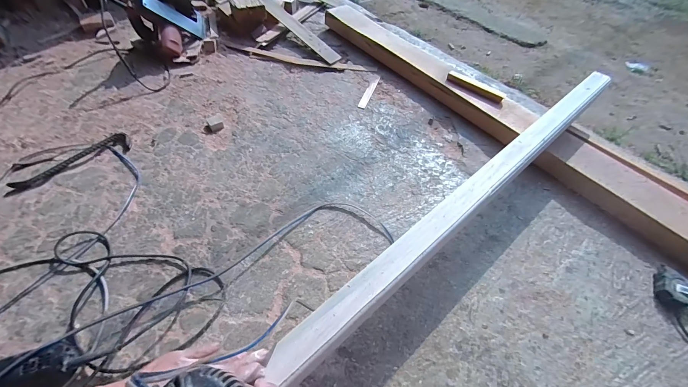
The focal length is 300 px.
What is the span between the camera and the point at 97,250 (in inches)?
27.18

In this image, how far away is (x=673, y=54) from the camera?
1511 millimetres

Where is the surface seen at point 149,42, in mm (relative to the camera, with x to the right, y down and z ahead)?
(-756, -586, 1181)

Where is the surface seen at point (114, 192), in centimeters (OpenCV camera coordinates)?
(-59.8, -0.1, 79.1)

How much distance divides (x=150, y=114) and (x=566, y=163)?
1.230 meters

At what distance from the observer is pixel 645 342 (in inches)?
23.39

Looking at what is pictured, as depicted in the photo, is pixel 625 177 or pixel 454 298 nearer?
pixel 454 298

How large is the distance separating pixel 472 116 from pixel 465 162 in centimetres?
18.0

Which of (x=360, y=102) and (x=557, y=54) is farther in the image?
(x=557, y=54)

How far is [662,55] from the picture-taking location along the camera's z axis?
150.7 cm

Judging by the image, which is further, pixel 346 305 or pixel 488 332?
pixel 488 332

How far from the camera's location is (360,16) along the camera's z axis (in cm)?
128.2

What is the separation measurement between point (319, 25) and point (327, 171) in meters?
0.843

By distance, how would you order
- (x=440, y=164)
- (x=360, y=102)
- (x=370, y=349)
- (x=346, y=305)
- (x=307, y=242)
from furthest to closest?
(x=360, y=102), (x=440, y=164), (x=307, y=242), (x=370, y=349), (x=346, y=305)

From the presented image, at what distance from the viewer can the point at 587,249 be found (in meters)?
0.715

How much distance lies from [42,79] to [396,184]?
125.5cm

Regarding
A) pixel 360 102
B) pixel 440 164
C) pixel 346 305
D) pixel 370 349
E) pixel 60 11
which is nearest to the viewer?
pixel 346 305

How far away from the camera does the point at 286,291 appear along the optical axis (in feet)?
2.123

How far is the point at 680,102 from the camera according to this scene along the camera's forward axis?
1232 mm

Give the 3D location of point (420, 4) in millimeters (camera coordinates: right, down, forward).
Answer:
(430, -1054, 1697)

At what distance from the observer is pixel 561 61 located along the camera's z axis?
137.0cm

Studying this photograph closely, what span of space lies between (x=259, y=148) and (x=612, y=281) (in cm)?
93.0

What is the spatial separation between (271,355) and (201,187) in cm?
53.1
